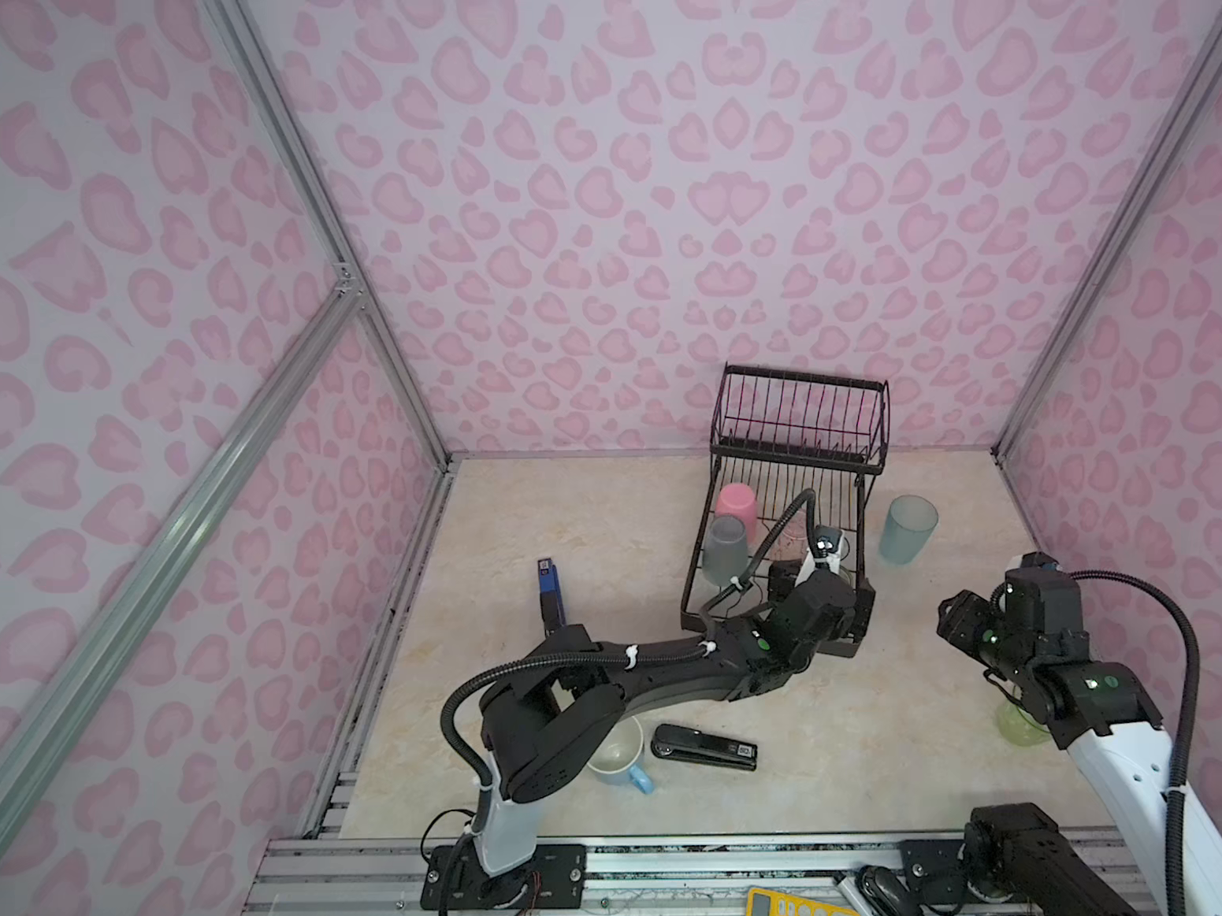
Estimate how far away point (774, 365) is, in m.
1.087
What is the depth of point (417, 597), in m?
1.032
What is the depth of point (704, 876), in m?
0.761
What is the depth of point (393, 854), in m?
0.782
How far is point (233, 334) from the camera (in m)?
0.728
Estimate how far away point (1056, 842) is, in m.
0.622
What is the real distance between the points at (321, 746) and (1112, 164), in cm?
144.0
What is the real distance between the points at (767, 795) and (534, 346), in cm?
83.1
